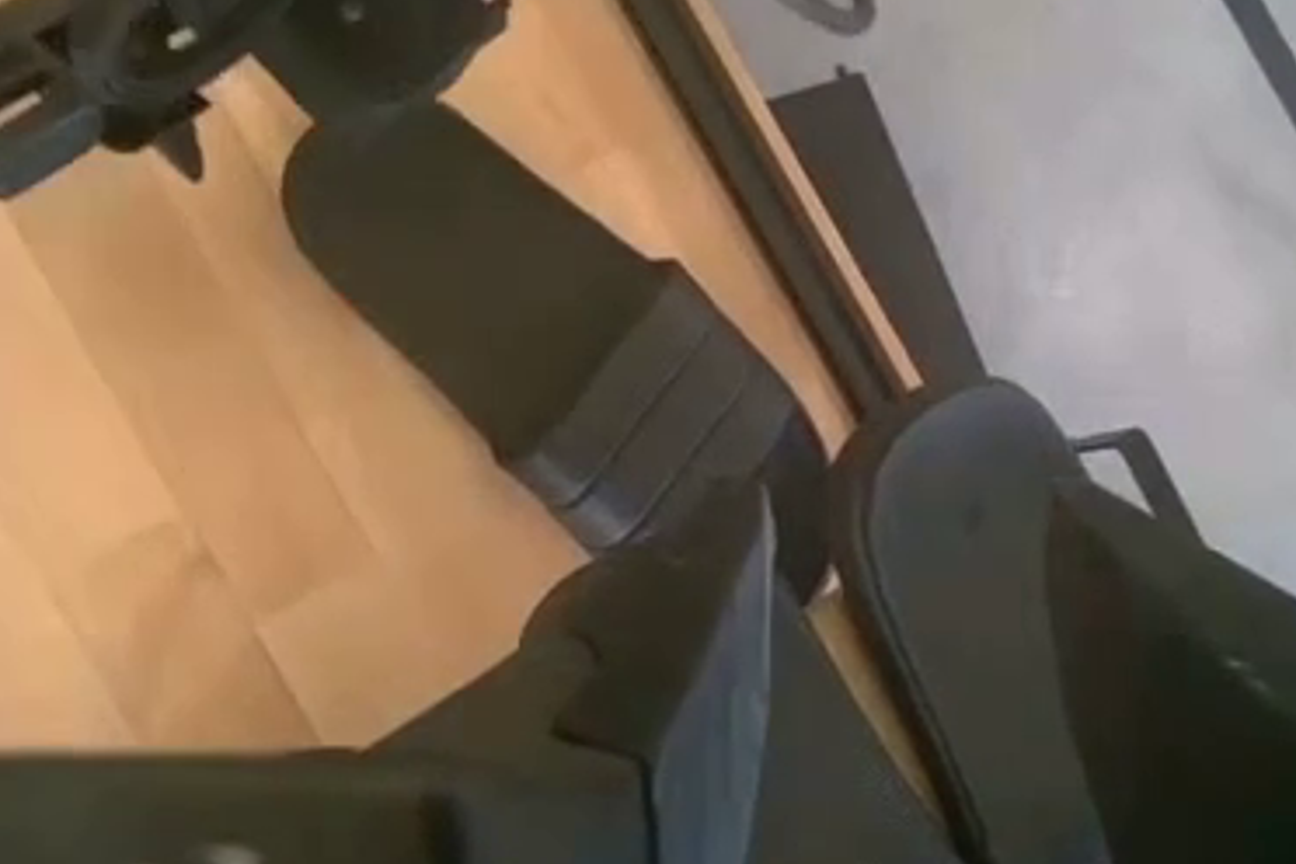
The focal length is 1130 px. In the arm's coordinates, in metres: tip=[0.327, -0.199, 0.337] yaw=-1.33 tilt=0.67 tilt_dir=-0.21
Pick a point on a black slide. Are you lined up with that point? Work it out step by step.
Black slide: pixel (625, 402)
Going straight down, the gripper lands at: (515, 613)
Gap right in the image: about 0.029 m
Gap up in the image: about 0.075 m
Image right, in the arm's axes = (cos(yaw), sin(yaw)) = (cos(-1.33), sin(-1.33)) = (0.238, -0.971)
Image up, in the arm's axes = (-sin(yaw), cos(yaw)) = (0.971, 0.238)
Move = gap right * image right + gap up * image up = 0.029 * (0.238, -0.971) + 0.075 * (0.971, 0.238) = (0.080, -0.010) m
Target = tip + move = (0.327, -0.199) + (0.080, -0.010) = (0.407, -0.209) m
Distance to move = sqrt(0.080^2 + (-0.010)^2) = 0.081 m
Lined up (within 0.02 m)? 0.081 >= 0.02, so no
